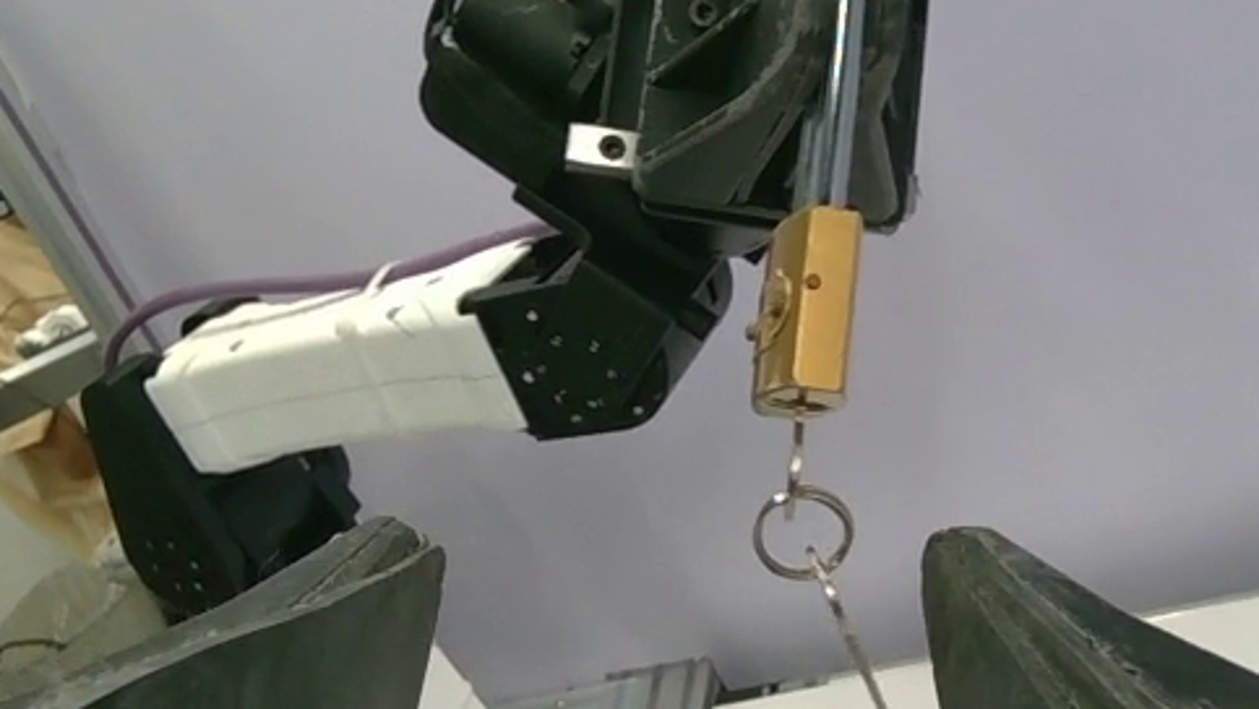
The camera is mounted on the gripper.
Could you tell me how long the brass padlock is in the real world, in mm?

30 mm.

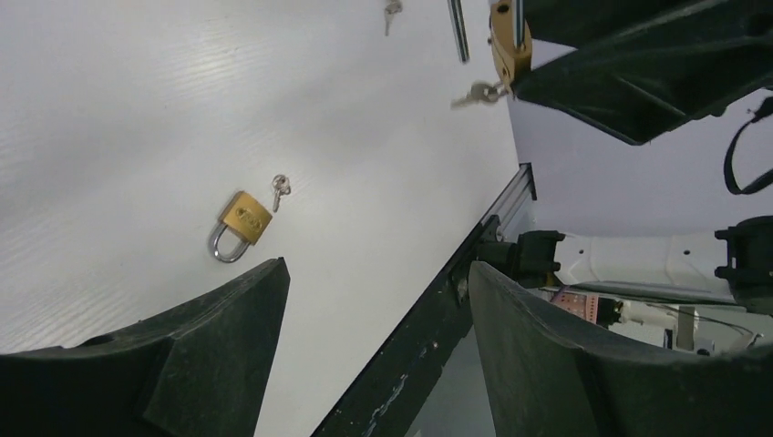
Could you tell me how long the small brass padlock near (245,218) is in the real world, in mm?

57 mm.

